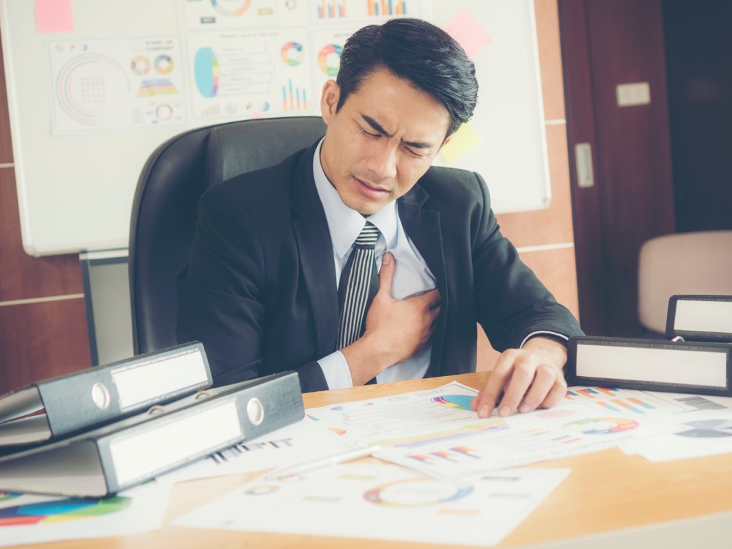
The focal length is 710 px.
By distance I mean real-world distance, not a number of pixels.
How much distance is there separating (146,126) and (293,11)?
0.60 m

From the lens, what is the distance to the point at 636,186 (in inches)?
152

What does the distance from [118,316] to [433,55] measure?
156 centimetres

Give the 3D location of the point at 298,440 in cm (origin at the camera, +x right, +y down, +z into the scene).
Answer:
(-7, 18, 79)

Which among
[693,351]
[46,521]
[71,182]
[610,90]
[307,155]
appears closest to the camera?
[46,521]

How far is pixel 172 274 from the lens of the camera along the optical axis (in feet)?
4.37

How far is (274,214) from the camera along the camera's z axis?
1.31 metres

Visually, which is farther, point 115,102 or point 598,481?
point 115,102

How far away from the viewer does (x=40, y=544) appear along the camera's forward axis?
570mm

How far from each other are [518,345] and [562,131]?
158cm

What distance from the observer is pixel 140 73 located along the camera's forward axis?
222 cm

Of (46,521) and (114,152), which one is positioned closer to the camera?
(46,521)

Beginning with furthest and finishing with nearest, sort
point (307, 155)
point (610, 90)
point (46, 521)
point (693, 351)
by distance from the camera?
point (610, 90) → point (307, 155) → point (693, 351) → point (46, 521)

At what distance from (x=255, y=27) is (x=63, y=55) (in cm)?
59

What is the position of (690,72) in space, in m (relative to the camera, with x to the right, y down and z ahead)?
(1.72, -1.07, 3.69)

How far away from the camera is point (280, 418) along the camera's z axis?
32.3 inches

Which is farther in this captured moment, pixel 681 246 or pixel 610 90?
pixel 610 90

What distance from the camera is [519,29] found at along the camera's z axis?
2407 millimetres

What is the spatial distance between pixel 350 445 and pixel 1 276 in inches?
76.7

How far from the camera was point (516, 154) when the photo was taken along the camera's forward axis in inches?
95.4

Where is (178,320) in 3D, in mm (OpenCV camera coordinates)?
(-336, 83, 1271)

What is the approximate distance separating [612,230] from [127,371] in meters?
3.53

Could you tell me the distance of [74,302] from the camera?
234 cm
